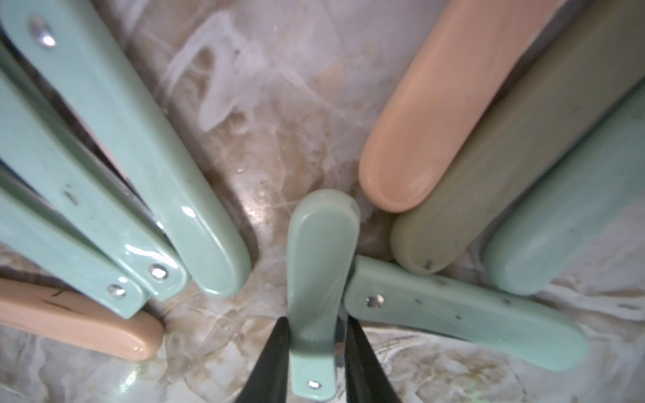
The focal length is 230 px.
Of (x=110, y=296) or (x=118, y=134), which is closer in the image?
(x=118, y=134)

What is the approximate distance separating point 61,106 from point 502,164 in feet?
0.434

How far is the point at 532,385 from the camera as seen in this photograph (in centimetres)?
10.9

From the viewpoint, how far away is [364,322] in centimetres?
9.8

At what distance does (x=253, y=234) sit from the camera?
85 millimetres

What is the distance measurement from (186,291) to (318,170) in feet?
0.250

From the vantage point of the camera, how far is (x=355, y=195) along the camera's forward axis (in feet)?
0.252

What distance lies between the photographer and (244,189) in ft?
0.256

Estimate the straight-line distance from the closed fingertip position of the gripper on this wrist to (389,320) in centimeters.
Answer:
3.0

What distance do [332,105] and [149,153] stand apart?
0.055m

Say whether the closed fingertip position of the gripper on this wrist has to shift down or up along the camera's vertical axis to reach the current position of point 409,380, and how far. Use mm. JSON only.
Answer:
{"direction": "down", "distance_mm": 33}

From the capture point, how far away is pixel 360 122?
0.223 ft

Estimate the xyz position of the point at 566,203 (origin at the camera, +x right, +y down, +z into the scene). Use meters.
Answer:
(0.070, 0.001, 0.064)

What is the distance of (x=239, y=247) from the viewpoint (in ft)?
0.259

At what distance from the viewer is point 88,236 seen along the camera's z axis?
7.8 cm

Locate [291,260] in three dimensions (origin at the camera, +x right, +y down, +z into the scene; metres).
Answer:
(-0.008, 0.018, 0.075)

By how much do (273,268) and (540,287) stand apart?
93mm

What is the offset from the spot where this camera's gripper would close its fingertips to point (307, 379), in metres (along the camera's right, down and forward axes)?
(-0.005, 0.023, 0.004)

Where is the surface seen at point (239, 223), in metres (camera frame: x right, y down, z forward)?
(-0.029, 0.008, 0.083)

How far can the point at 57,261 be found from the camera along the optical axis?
0.084 meters

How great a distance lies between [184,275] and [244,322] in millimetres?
36

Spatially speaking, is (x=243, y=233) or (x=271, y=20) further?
(x=243, y=233)

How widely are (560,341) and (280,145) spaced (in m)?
0.121

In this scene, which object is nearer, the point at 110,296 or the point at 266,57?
the point at 266,57

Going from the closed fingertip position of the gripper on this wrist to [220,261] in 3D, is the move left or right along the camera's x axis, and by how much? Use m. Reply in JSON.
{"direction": "left", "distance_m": 0.034}
